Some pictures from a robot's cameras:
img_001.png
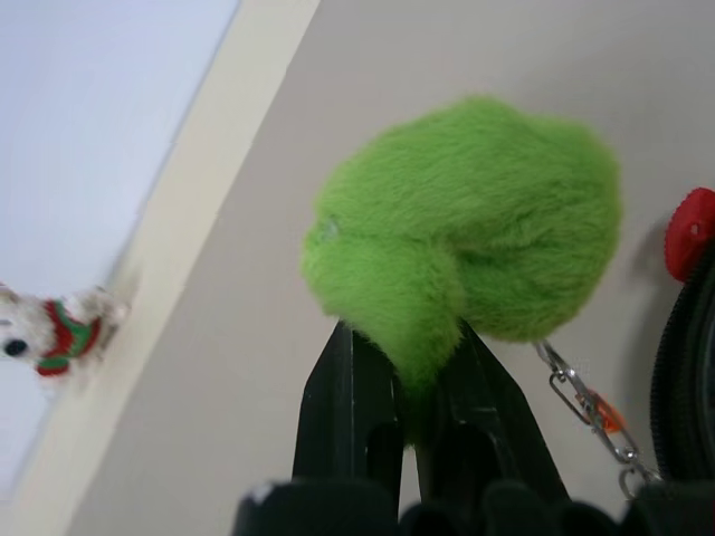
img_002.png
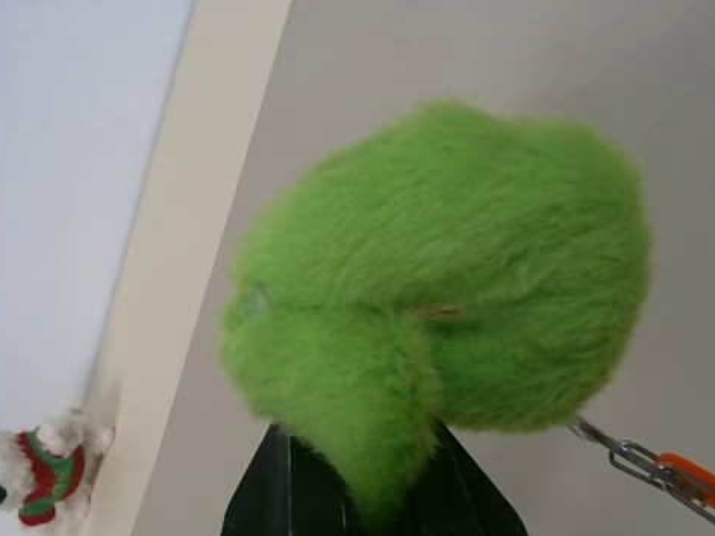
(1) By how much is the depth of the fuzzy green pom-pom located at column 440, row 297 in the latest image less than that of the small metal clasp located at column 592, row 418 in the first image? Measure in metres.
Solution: 0.058
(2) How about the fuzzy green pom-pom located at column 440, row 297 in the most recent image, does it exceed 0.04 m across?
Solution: yes
